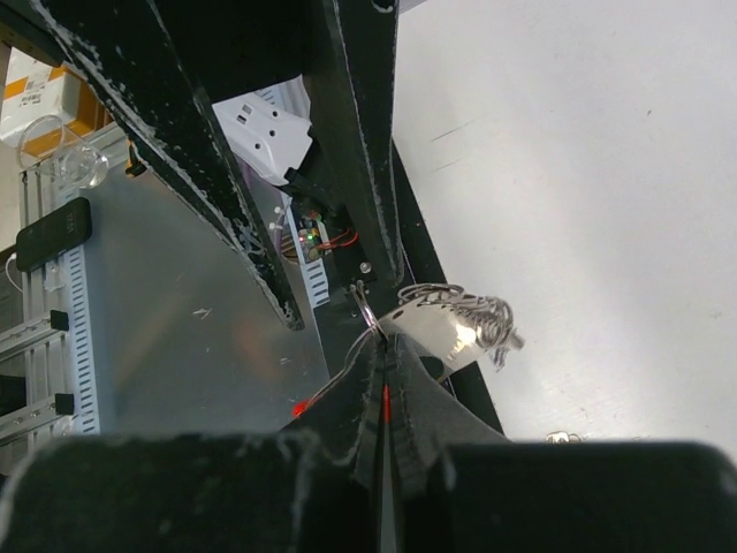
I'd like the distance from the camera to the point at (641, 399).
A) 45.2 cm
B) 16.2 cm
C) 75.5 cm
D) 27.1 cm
A
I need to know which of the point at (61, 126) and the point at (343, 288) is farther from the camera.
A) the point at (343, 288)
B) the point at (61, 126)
B
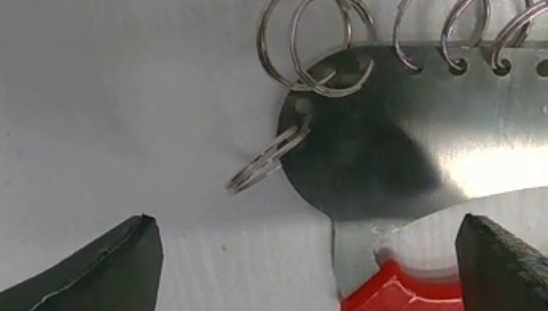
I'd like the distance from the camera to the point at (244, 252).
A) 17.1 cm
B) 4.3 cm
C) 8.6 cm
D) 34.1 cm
A
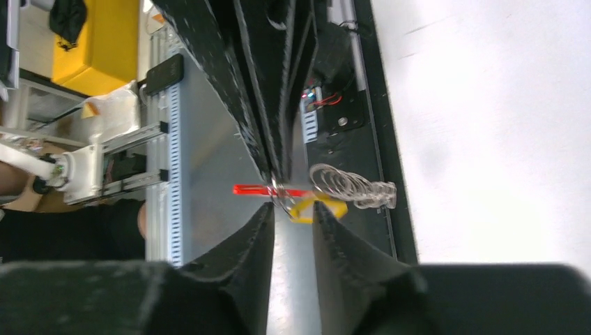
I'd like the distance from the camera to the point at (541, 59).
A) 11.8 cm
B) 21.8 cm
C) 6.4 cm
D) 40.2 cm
D
